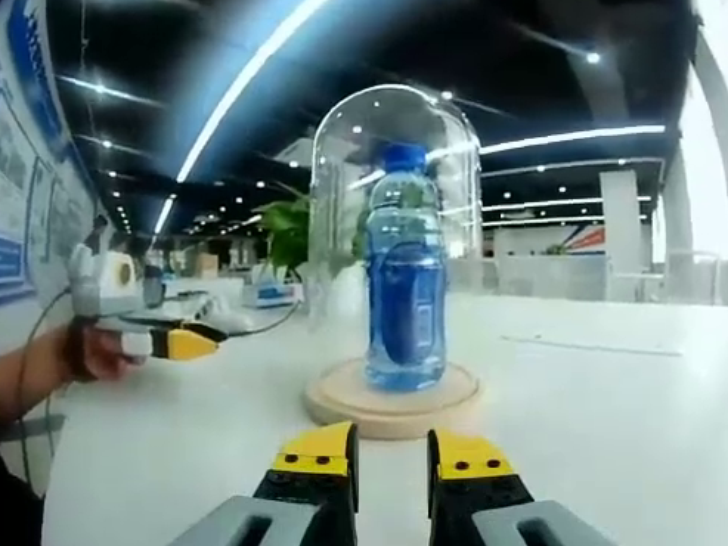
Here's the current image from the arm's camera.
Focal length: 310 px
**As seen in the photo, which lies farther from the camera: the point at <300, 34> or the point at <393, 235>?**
point at <300, 34>

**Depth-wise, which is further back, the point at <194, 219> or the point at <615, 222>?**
point at <194, 219>

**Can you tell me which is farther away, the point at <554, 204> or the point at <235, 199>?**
point at <235, 199>

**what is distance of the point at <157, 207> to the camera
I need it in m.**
4.72

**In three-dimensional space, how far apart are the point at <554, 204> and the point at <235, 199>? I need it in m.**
5.47

